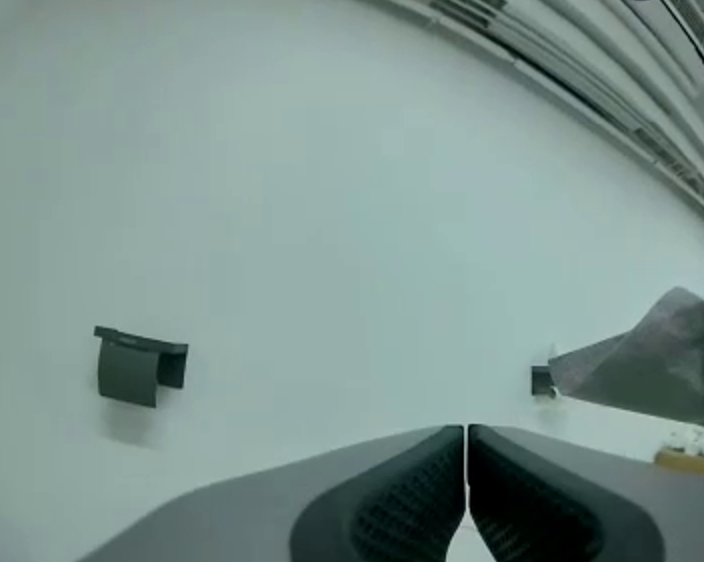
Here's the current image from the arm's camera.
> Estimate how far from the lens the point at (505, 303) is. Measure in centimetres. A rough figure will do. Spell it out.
ninety-three centimetres
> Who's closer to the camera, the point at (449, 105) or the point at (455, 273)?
the point at (455, 273)
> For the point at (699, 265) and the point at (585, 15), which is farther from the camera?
the point at (699, 265)
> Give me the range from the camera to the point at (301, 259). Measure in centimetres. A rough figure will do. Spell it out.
eighty-four centimetres
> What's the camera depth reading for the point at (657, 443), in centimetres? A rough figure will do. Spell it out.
ninety-one centimetres
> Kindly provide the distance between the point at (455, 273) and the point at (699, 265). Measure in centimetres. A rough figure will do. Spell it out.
two hundred forty centimetres
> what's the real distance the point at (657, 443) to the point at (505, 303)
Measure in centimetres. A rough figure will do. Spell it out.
one hundred twenty-six centimetres
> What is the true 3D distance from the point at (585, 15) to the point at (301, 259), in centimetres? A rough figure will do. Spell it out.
one hundred fifty-five centimetres
